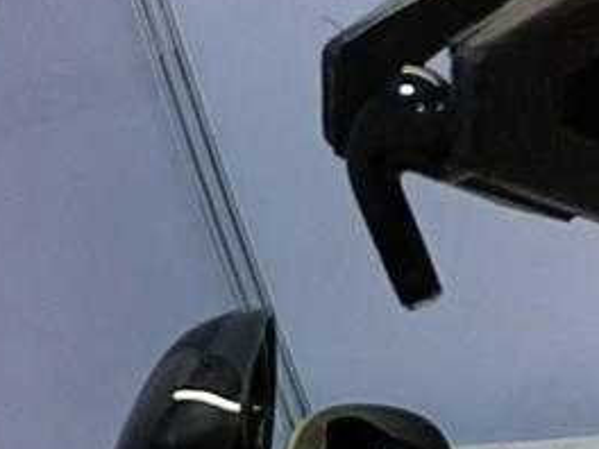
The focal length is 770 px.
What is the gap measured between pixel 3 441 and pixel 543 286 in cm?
55.9

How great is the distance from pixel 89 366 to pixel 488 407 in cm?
44.7

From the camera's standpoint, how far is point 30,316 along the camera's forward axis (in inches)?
27.96

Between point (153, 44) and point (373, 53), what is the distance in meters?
0.868

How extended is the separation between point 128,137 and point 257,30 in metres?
0.191

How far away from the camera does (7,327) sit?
0.687 m

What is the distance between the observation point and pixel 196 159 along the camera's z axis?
37.34 inches

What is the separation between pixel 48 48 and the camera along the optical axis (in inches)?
31.27

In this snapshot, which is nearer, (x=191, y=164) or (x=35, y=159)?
(x=35, y=159)

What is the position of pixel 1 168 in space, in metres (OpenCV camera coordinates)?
(-0.291, -0.057, 0.718)

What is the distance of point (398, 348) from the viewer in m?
0.895

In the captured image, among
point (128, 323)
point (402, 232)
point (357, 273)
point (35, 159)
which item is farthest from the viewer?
point (357, 273)

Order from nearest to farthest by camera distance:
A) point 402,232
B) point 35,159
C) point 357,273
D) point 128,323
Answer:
1. point 402,232
2. point 35,159
3. point 128,323
4. point 357,273

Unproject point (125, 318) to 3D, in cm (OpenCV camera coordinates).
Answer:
(-18.7, 9.9, 81.2)

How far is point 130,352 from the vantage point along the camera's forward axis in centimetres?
80.5

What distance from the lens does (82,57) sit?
2.725ft

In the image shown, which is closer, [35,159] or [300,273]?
[35,159]

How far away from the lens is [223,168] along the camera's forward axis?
95.5cm

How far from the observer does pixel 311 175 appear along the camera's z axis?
2.933ft

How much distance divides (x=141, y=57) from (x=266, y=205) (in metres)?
0.236

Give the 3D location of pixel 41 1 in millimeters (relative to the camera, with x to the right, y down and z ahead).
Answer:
(-282, -245, 793)

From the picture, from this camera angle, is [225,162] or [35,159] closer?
[35,159]

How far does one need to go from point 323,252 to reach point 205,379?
0.826 meters
